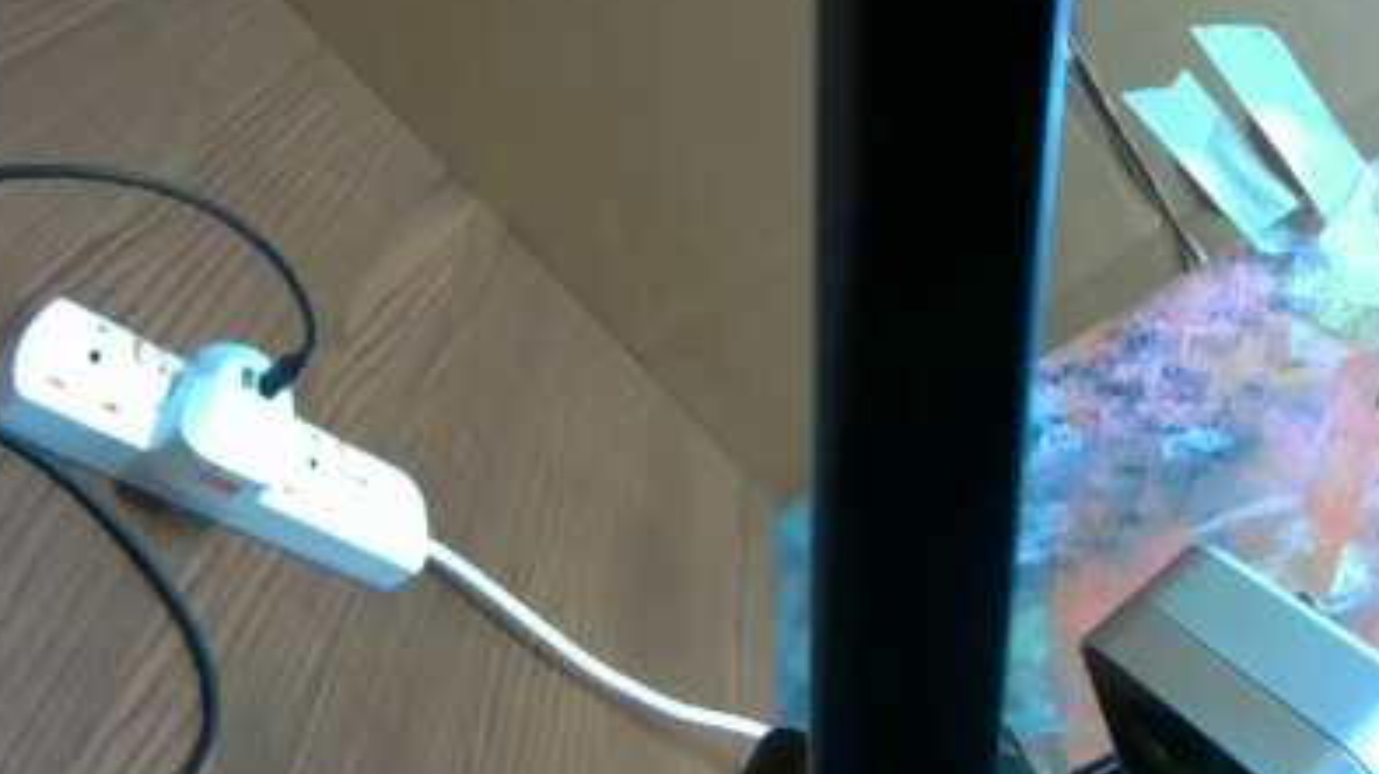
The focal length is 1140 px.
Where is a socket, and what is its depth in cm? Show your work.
Position in the image: (148, 415)
Edges: (16, 344), (426, 516)
Apparent size = sqrt((426 - 16)**2 + (516 - 344)**2) = 445 px
Real size ~ 20.3 cm
Distance = focal length * real size / apparent size = 1140 * 20.3 / 445 = 52.0 cm
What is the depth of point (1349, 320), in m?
1.051
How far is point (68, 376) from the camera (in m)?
0.459
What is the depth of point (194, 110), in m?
0.659
